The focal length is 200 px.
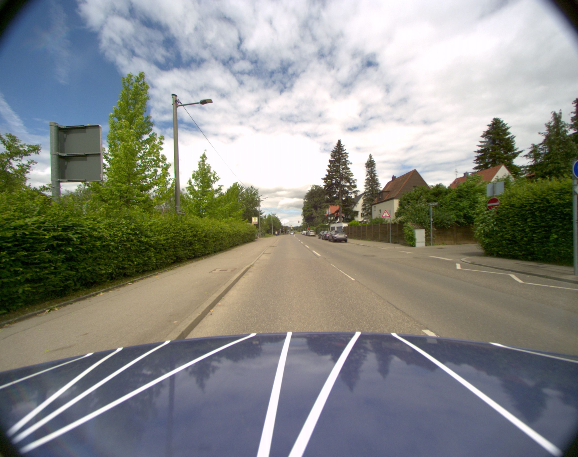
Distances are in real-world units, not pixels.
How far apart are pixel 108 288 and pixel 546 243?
14.9 meters

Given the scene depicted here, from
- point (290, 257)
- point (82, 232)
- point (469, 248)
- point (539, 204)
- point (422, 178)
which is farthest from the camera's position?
point (422, 178)

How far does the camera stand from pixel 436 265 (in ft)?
31.0

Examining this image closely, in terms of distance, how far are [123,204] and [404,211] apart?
66.3 ft

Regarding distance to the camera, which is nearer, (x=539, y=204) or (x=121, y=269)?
(x=121, y=269)

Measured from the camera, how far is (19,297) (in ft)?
12.3

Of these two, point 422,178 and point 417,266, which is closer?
point 417,266

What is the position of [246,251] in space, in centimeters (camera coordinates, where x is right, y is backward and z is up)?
(-336, -1552, -161)

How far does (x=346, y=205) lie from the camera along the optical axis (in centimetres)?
5709

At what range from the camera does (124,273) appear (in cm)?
611

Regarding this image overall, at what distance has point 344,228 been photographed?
1439 inches

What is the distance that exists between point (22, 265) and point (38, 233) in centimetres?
62

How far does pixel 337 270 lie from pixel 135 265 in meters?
7.09

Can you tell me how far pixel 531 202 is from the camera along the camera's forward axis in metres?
7.96

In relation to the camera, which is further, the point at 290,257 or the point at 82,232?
the point at 290,257

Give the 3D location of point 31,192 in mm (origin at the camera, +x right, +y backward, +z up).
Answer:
(-7987, -6258, 1177)

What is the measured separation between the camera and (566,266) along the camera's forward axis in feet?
23.6

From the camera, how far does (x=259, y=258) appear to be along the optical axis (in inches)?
476

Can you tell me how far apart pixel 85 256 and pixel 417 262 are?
41.5 feet

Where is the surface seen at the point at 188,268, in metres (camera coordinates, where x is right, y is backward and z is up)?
(-4.53, -9.01, -1.66)

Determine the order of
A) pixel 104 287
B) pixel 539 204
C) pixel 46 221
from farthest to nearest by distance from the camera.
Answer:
pixel 539 204 → pixel 104 287 → pixel 46 221

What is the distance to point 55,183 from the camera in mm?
5427

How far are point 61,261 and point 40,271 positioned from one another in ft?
1.23
